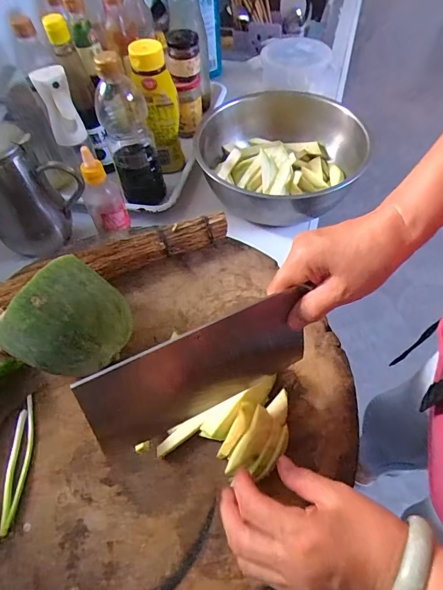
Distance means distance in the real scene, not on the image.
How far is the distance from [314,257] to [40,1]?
2.257 ft

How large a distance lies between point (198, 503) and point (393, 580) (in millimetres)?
174

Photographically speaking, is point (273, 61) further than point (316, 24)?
No

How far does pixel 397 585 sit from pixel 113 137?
0.636m

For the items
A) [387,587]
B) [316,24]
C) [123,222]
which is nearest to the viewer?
[387,587]

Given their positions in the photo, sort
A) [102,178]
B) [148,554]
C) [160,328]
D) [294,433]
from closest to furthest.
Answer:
1. [148,554]
2. [294,433]
3. [160,328]
4. [102,178]

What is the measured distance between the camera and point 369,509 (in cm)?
28.6

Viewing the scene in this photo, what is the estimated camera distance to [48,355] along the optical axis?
1.226ft

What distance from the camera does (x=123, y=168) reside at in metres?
0.667

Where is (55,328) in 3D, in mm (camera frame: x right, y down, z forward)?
(-155, 31, 368)

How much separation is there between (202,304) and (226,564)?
0.893ft

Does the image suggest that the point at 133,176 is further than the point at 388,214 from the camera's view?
Yes

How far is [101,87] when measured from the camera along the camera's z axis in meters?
0.574

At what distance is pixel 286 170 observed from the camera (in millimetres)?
659

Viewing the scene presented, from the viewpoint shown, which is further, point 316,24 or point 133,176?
point 316,24

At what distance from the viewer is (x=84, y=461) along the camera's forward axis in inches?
15.64

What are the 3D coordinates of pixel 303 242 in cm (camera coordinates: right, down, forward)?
(6.9, -4.4, 33.1)

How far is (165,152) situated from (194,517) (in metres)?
0.592

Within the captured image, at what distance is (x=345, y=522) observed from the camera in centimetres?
27.6

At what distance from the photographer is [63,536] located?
14.10 inches

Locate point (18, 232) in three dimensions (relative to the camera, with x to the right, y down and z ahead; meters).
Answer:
(-0.316, -0.097, 0.614)

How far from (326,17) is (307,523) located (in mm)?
1220

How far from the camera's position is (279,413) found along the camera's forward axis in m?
0.397
